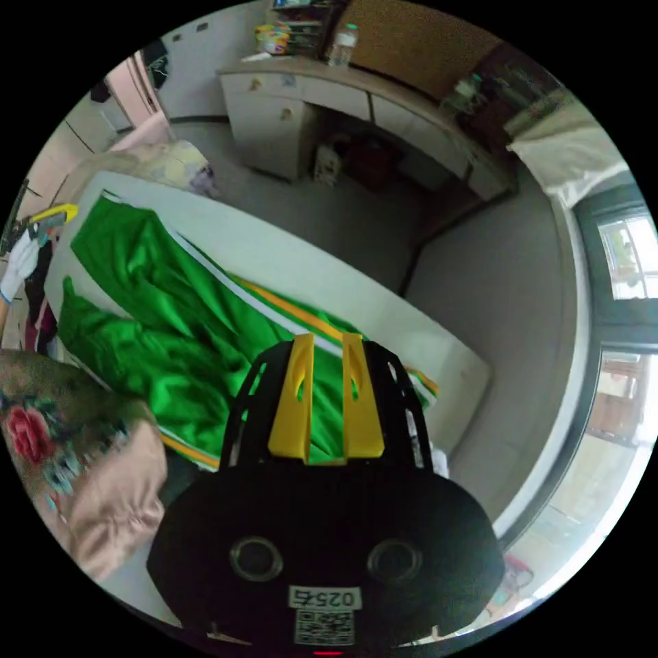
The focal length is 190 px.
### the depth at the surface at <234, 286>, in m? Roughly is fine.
approx. 0.25 metres

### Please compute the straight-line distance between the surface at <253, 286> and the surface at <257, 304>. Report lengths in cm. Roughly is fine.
approx. 3 centimetres

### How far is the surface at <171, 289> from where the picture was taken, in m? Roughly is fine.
approx. 0.24 metres

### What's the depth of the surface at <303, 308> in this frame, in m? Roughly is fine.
approx. 0.27 metres

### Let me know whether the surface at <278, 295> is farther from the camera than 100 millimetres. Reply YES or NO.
YES

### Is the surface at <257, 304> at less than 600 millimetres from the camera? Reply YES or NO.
YES

